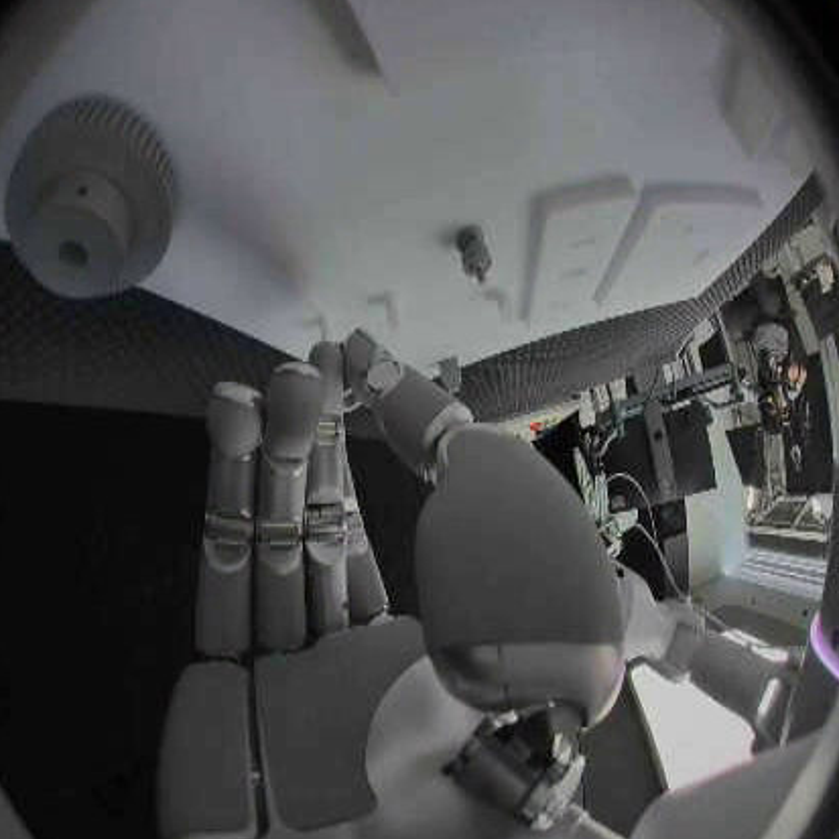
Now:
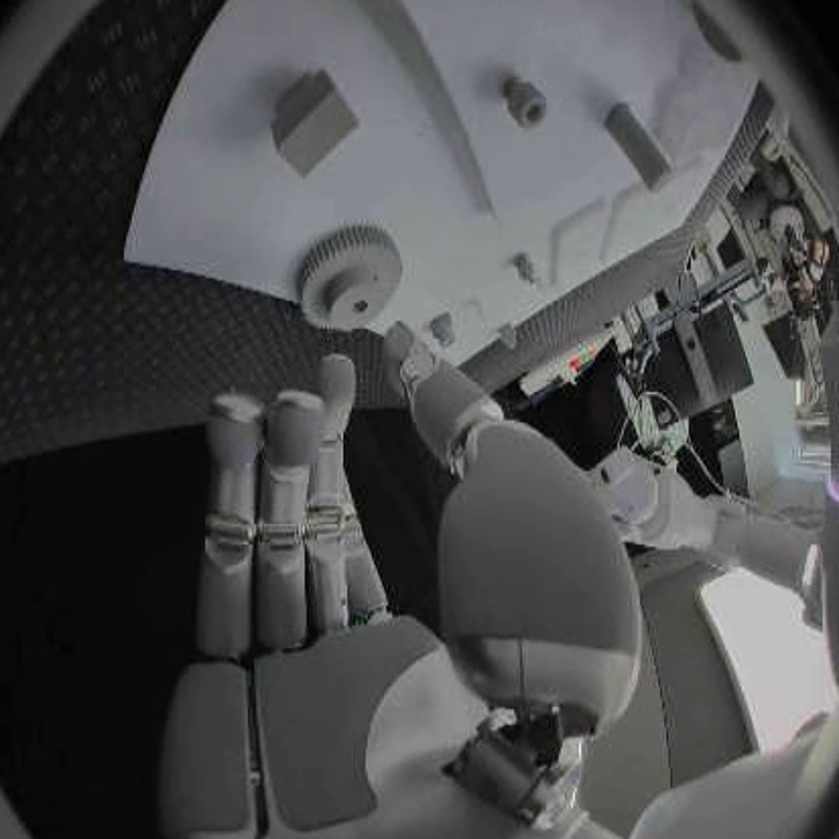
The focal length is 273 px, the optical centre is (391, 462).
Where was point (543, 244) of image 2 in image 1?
[513, 224]
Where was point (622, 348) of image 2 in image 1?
[584, 423]
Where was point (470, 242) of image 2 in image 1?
[354, 163]
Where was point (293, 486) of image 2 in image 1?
moved
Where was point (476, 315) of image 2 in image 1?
[397, 331]
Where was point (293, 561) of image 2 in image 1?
moved
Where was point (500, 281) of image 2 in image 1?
[434, 277]
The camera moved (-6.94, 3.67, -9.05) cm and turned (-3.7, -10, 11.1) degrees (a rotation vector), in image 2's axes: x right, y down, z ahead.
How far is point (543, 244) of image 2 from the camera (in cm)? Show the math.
Same point in image 1: (513, 224)
Lens distortion: too large to triangulate
Depth by eye ≈ 18.2 cm
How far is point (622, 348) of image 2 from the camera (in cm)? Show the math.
Same point in image 1: (584, 423)
Lens distortion: too large to triangulate
Depth by eye ≈ 151.8 cm
